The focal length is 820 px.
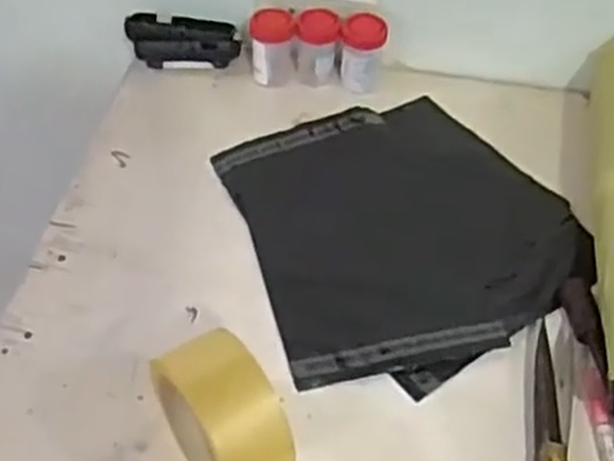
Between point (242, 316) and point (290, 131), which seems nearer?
point (242, 316)

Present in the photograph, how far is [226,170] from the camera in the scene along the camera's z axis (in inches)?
29.59

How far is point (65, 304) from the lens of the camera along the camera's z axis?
631 millimetres

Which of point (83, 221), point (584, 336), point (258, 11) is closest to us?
point (584, 336)

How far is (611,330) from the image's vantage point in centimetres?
59.0

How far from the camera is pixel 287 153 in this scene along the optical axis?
2.507 ft

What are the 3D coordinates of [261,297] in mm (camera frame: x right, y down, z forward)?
(-37, 53, 654)

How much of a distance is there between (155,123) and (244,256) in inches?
7.48

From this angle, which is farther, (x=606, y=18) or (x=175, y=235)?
(x=606, y=18)

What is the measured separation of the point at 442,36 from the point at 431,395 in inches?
16.11

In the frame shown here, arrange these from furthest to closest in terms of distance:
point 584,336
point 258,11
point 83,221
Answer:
1. point 258,11
2. point 83,221
3. point 584,336

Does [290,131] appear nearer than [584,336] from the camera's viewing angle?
No

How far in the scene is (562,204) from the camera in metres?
0.744

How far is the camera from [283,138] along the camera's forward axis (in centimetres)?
78.2

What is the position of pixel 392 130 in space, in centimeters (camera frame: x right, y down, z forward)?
(8.3, -9.7, 80.6)

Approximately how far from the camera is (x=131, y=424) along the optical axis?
570 millimetres

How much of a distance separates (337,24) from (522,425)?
16.53 inches

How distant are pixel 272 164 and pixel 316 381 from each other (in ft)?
0.776

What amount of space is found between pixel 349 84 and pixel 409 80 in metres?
0.069

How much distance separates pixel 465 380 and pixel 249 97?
14.57 inches

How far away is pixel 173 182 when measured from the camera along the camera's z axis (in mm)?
737

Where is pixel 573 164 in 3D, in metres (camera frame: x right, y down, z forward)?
(0.243, -0.060, 0.769)

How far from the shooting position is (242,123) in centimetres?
80.5
